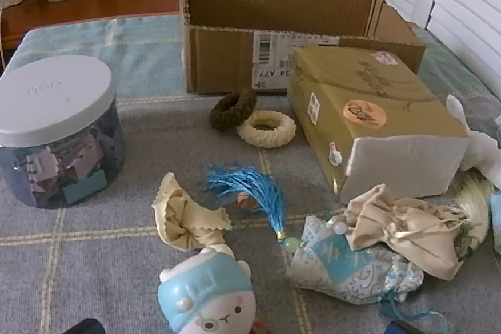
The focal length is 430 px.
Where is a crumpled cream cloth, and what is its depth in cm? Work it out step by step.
Pixel: (184, 219)
Endpoints: (155, 198), (233, 254)
Size in pixels = √((233 − 155)² + (254 − 198)²) = 96 px
Physical size ≈ 5.5 cm
Distance = focal length × physical size ÷ size in pixels = 430 × 5.5 ÷ 96 = 24.6 cm
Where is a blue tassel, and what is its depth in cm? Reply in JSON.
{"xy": [256, 196], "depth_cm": 27.4}
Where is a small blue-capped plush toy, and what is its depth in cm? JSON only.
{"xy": [210, 304], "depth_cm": 19.0}
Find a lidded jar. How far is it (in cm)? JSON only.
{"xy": [52, 136], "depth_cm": 23.5}
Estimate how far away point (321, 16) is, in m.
0.446
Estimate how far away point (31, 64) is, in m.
0.278
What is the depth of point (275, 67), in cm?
35.6
